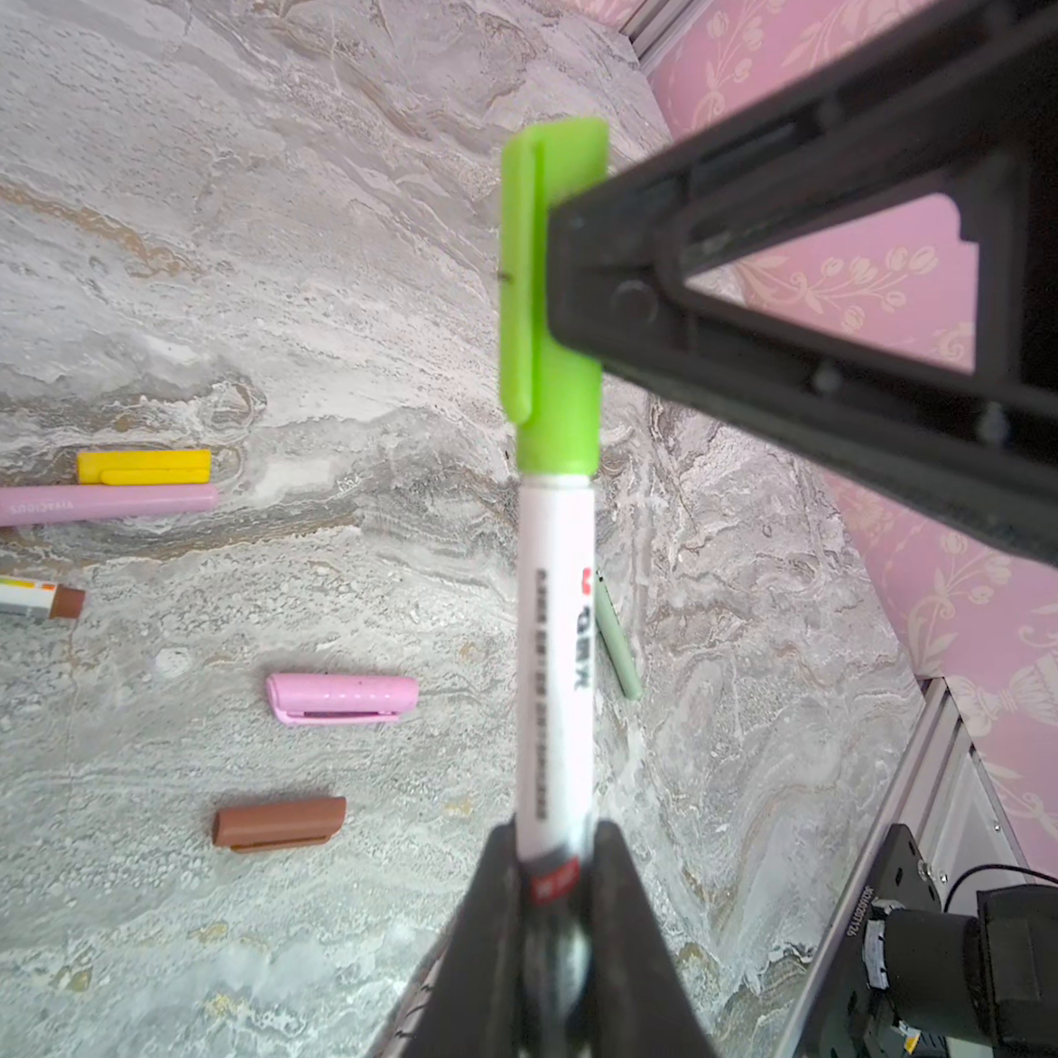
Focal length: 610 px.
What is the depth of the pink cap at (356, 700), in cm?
23.3
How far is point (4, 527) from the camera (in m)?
0.195
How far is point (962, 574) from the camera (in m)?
0.613
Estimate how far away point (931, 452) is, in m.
0.060
